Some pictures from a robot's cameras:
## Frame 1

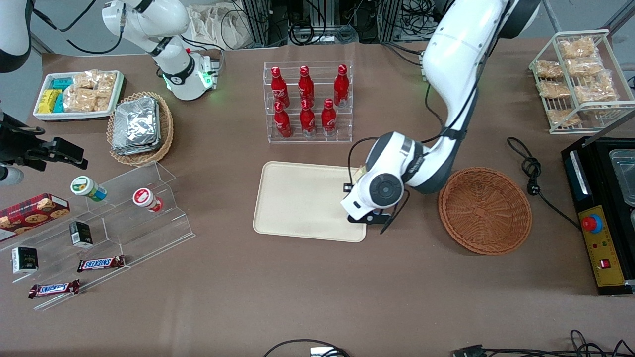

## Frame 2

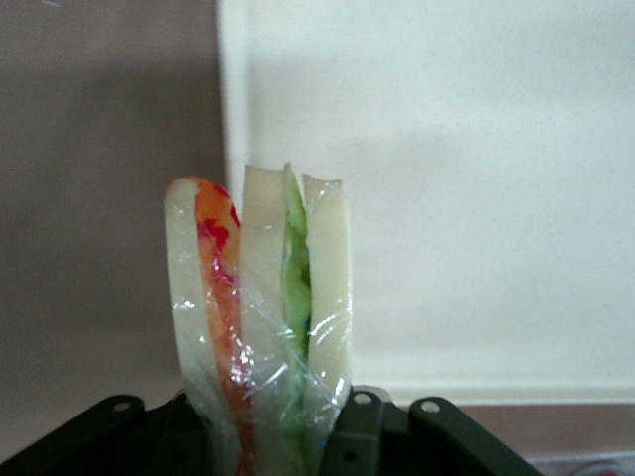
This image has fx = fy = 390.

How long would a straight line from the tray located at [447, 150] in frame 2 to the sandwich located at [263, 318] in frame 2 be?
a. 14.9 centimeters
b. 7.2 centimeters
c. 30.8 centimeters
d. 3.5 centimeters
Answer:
a
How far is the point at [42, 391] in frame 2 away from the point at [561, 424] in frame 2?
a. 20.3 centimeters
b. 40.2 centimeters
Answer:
b
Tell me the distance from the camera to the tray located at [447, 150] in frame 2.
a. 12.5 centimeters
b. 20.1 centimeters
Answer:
b
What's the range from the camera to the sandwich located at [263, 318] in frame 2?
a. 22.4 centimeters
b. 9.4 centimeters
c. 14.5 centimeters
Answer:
b
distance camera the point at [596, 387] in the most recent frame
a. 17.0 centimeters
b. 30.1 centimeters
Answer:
b
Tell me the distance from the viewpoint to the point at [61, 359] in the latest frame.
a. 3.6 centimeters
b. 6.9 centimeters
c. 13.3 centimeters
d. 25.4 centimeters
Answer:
d
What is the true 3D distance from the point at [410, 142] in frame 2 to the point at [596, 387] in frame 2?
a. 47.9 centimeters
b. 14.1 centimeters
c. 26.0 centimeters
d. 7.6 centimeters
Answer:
c
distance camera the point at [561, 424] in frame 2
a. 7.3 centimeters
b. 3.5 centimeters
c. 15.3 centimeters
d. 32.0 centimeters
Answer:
d
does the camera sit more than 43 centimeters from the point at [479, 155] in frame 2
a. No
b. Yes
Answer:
a
